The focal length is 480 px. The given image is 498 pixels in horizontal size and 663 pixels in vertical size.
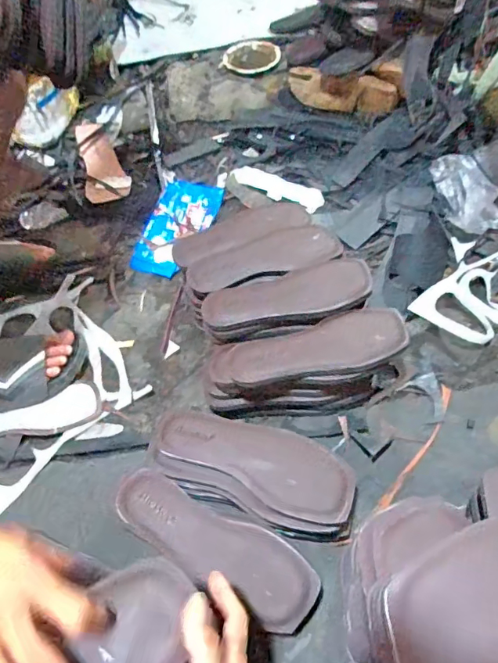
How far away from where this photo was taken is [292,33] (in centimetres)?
119.0

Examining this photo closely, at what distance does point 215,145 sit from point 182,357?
1.762 ft

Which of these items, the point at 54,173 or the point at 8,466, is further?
the point at 54,173

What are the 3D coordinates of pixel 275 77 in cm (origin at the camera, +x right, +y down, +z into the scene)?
(6.0, -58.6, 110.1)

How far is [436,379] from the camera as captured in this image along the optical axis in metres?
0.706

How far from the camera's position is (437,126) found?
0.900 meters

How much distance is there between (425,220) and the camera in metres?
0.862

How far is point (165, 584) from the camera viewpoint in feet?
1.212

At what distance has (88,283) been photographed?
857 millimetres

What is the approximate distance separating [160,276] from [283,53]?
2.232ft

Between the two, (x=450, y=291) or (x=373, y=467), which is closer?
(x=373, y=467)

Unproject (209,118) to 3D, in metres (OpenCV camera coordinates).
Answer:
(-0.090, -0.484, 1.087)

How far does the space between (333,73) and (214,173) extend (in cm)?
33.3

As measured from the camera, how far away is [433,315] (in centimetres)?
74.9

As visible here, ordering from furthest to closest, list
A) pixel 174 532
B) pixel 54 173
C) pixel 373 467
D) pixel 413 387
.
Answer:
pixel 54 173
pixel 413 387
pixel 373 467
pixel 174 532

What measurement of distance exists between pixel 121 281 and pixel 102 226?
0.158 metres

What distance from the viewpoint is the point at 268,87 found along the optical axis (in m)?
1.091

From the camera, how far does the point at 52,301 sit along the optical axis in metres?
0.829

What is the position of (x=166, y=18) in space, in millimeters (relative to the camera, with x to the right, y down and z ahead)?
(-225, -853, 1302)

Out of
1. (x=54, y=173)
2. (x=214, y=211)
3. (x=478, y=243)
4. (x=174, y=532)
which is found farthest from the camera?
(x=54, y=173)

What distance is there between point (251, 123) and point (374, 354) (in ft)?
2.234

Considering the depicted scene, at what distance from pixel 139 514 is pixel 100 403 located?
223 mm

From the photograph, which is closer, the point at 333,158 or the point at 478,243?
the point at 478,243
